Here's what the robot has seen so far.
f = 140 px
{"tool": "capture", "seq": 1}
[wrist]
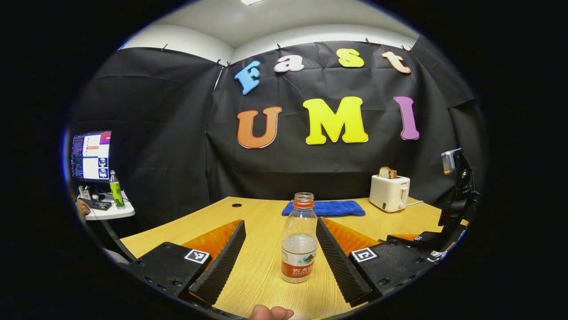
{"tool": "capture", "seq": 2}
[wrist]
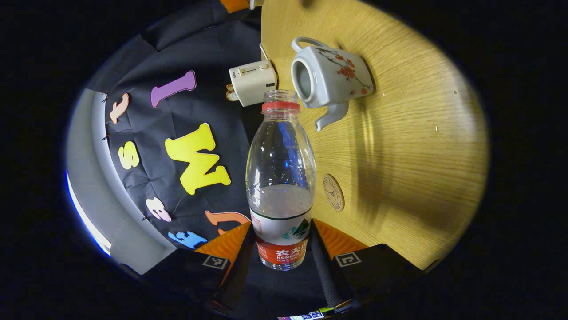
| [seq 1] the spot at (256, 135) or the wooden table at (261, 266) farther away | spot at (256, 135) |
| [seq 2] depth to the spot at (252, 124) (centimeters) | 58.5 |
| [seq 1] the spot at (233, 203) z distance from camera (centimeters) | 66.4 |
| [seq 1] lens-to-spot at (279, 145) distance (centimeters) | 73.4 |
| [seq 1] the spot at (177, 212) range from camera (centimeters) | 62.1 |
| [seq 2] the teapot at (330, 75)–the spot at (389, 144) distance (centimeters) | 9.0 |
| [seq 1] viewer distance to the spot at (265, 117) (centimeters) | 78.0 |
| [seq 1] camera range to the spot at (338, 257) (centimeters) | 7.2 |
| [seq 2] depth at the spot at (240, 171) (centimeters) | 62.0 |
